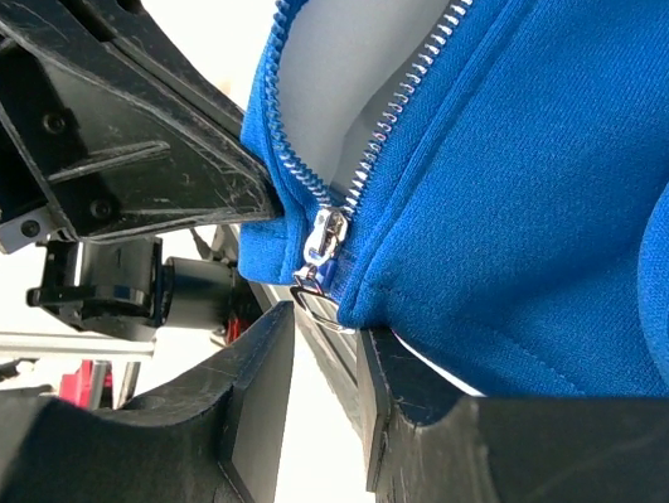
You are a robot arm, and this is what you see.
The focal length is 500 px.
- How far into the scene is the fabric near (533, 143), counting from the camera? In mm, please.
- approximately 102 millimeters
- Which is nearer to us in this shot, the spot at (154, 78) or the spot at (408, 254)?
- the spot at (408, 254)
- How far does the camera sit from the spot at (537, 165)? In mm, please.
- approximately 103 millimeters
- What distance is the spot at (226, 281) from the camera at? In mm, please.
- approximately 434 millimeters
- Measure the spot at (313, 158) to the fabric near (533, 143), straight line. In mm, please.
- approximately 54 millimeters
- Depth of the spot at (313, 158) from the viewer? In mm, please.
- approximately 129 millimeters
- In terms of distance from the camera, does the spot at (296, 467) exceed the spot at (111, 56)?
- yes
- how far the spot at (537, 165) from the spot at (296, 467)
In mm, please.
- approximately 267 millimeters
